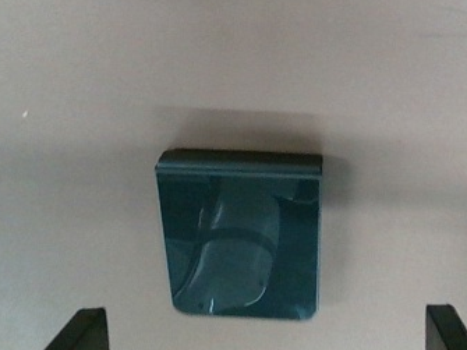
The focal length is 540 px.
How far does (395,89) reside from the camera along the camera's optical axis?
214 mm

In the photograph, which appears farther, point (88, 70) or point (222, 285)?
point (222, 285)

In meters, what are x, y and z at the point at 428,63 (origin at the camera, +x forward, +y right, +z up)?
(0.206, 0.078, 0.044)

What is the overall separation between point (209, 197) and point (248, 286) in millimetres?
51

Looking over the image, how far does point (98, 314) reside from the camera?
15.1 centimetres

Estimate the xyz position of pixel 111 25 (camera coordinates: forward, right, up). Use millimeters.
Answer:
(223, -50, 61)

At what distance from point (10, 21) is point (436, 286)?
0.23 metres

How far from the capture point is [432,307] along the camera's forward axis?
0.471 ft

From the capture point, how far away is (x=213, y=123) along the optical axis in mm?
238

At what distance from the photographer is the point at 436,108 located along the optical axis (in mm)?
215

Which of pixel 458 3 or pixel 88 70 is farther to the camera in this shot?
pixel 88 70

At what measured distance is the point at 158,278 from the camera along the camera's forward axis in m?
0.29

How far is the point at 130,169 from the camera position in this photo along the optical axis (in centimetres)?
25.7

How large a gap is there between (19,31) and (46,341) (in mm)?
177

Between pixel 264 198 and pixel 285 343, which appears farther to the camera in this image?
pixel 285 343

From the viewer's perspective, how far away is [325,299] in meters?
0.28

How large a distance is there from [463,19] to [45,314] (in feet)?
0.85
